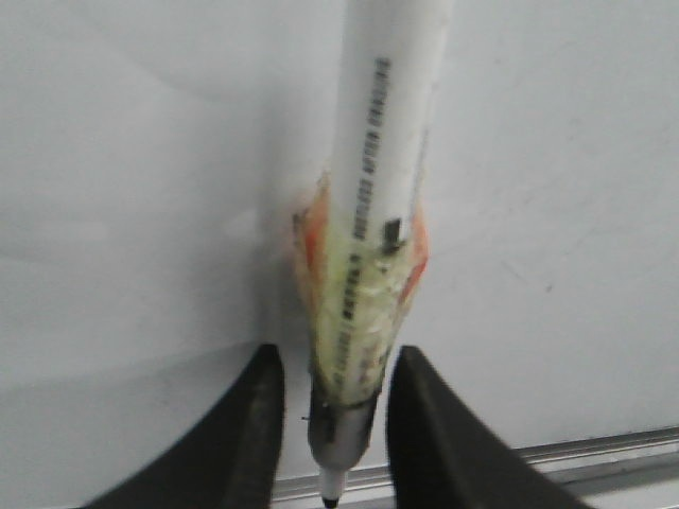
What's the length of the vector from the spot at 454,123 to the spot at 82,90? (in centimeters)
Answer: About 7.1 centimeters apart.
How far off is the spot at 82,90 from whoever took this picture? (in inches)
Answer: Looks like 3.5 inches.
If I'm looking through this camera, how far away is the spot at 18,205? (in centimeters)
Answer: 9.4 centimeters or so.
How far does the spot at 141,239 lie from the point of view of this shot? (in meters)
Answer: The camera is 0.104 meters from the spot at 141,239.
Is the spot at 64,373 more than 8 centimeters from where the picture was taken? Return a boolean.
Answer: true
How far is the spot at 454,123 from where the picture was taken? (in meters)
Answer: 0.110 meters or so.
